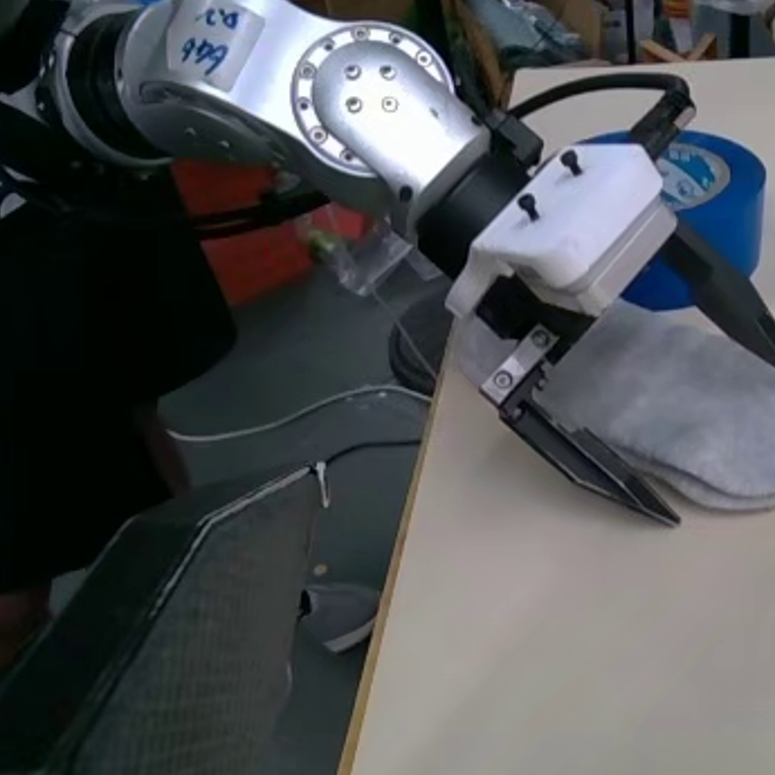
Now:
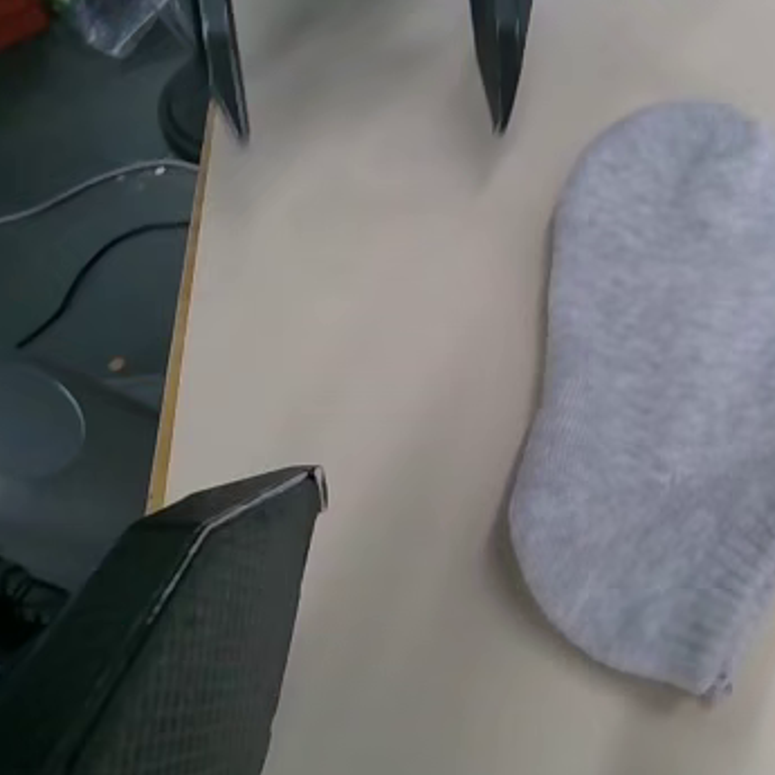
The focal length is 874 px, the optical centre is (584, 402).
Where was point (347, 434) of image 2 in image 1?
[508, 746]
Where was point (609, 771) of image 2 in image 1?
out of view
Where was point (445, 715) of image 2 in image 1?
out of view
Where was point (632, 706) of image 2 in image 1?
out of view
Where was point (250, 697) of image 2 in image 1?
on the gripper
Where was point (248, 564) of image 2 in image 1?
on the gripper
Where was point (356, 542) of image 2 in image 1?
out of view
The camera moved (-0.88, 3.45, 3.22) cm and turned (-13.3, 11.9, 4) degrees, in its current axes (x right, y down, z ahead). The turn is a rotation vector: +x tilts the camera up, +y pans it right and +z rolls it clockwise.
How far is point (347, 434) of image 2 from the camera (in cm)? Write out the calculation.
Match in image 1: (508, 746)
Lens distortion: small
Without the rotation = (508, 746) rotated by (13.3, -11.9, -4) degrees = (346, 546)
Shift in y = 546 - 434 = 112 px
Pixels from centre = 546 - 402 = 144 px
Depth = (focal length · move down - pixels from centre · move ahead) / shift = (874 · 3.45 - 144 · 3.22) / 112 = (3015.3 - 463.68) / 112 = 2551.62 / 112 = 22.8 cm
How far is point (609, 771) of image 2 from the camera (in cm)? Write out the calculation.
Match in image 1: out of view, so can't triangulate
Estimated depth ≈ 17.1 cm
